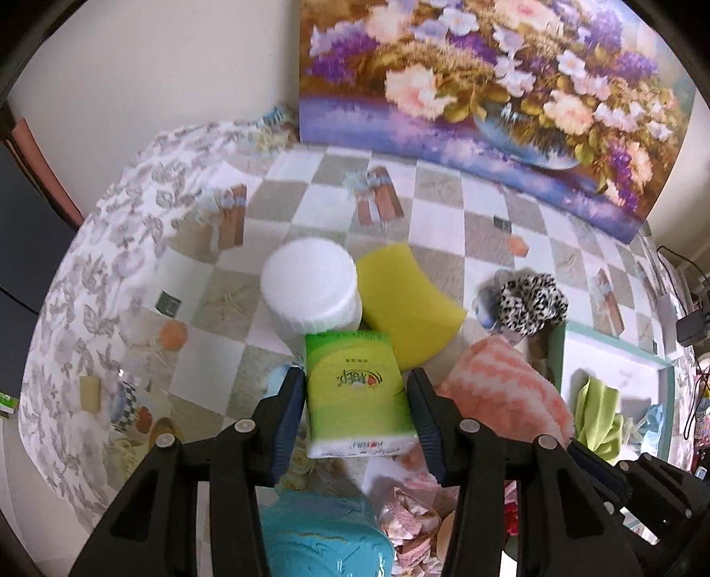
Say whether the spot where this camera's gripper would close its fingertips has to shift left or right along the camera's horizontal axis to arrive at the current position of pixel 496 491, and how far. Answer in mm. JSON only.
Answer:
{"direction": "right", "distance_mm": 36}

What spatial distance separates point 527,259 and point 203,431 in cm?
37.1

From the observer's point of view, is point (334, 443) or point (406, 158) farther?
point (406, 158)

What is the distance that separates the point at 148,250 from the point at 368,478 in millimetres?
344

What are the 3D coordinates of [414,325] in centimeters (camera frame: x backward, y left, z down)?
(-20.2, -4.6, 1.6)

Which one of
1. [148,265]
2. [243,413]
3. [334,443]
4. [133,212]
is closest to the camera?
[334,443]

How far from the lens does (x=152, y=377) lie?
0.649ft

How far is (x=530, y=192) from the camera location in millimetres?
308

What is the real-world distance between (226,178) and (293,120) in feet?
0.542

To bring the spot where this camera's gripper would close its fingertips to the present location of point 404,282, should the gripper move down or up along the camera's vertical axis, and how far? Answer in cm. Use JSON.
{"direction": "up", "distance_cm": 5.3}

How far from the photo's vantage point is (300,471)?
0.600 ft

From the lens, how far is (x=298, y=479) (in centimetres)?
18.0

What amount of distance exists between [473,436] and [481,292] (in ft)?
0.666

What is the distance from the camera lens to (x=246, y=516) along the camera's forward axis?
1.72 inches

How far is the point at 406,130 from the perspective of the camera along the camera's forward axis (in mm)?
294

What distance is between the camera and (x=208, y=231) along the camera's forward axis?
0.854ft

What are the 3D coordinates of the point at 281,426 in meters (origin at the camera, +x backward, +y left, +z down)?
(-0.082, 0.024, 0.040)

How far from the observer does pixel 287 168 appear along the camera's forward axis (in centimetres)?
31.3

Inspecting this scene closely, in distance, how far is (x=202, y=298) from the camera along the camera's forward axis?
23.5 centimetres

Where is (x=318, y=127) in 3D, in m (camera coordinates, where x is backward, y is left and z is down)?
(-0.313, 0.049, -0.242)

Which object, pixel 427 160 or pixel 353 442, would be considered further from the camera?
pixel 427 160

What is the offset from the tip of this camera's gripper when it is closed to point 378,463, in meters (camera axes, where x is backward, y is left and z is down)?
(-0.057, -0.019, 0.089)

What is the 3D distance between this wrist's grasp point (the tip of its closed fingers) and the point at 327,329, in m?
0.026

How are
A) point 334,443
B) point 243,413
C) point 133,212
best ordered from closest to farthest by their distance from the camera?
1. point 334,443
2. point 243,413
3. point 133,212

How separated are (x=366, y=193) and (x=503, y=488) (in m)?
0.301

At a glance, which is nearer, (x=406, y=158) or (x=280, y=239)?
(x=280, y=239)

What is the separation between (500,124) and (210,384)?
429 mm
